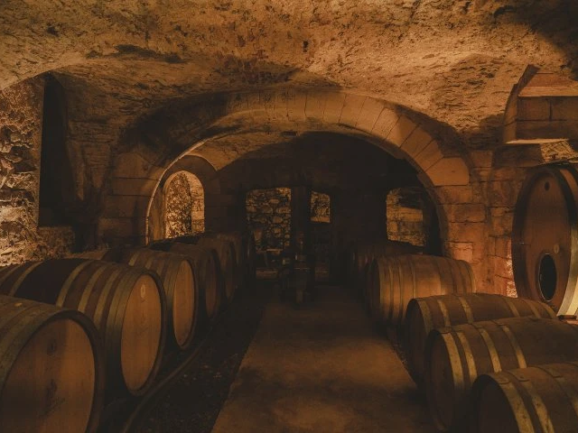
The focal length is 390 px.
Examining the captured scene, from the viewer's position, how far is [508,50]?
9.87 feet

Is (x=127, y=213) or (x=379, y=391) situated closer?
(x=379, y=391)

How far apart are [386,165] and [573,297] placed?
618 cm

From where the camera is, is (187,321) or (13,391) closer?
(13,391)

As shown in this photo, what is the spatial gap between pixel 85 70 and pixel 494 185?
4888 millimetres

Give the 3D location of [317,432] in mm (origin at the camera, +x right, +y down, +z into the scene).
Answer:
(185, 1421, 2559)

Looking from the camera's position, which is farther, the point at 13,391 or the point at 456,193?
the point at 456,193

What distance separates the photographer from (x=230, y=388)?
3.16 meters

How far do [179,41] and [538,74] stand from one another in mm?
3626

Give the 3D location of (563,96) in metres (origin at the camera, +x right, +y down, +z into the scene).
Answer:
(2.82, -1.23, 4.08)

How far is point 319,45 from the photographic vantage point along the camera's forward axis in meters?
3.25

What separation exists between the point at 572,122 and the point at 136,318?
445 cm

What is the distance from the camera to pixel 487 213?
512cm

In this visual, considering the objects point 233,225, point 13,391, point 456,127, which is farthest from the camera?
point 233,225

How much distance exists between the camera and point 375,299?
4137mm

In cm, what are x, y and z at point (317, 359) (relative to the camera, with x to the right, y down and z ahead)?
(28, 140, 380)

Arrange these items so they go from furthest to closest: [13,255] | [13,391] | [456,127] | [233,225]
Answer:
[233,225]
[456,127]
[13,255]
[13,391]

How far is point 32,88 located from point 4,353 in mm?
3764

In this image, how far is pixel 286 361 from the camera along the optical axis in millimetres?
3747

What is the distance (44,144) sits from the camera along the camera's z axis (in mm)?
4870

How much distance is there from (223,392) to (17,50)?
117 inches

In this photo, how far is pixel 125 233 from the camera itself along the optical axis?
17.7 ft

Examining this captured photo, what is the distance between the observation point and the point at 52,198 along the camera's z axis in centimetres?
499
